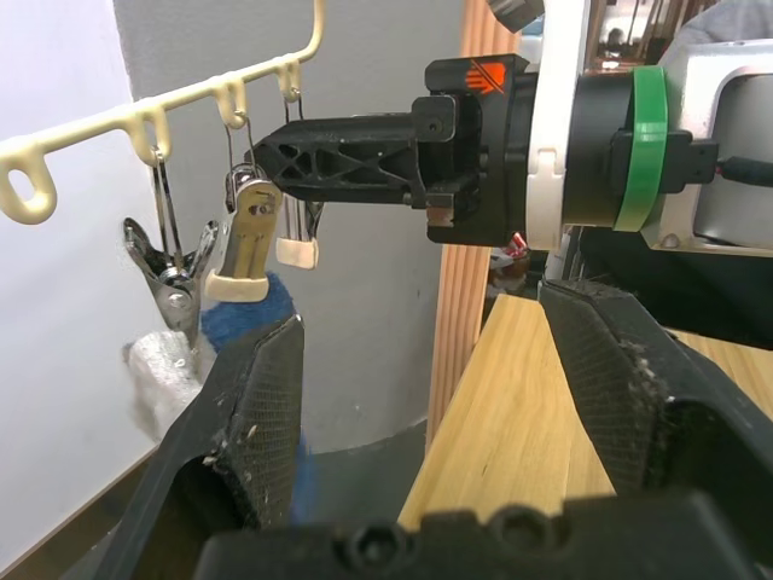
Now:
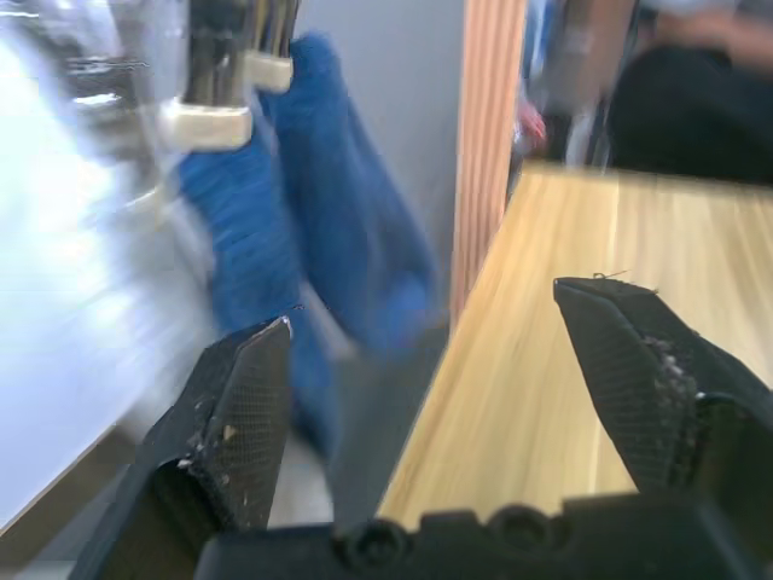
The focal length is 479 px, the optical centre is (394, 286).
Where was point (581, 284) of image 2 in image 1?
on the gripper
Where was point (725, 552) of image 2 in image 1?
on the gripper
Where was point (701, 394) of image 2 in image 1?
on the gripper
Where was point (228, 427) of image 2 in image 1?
on the gripper
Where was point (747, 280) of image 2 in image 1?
hidden
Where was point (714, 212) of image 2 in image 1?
hidden
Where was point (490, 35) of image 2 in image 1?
hidden
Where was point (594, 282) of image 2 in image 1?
on the gripper
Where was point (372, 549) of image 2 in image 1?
on the gripper
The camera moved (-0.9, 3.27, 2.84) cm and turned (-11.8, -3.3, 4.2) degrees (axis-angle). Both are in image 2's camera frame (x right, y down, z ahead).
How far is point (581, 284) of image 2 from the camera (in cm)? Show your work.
In image 1: it moves with the camera, so can't triangulate
Depth ≈ 9.7 cm
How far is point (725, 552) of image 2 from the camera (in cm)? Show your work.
In image 1: it moves with the camera, so can't triangulate
Depth ≈ 4.8 cm
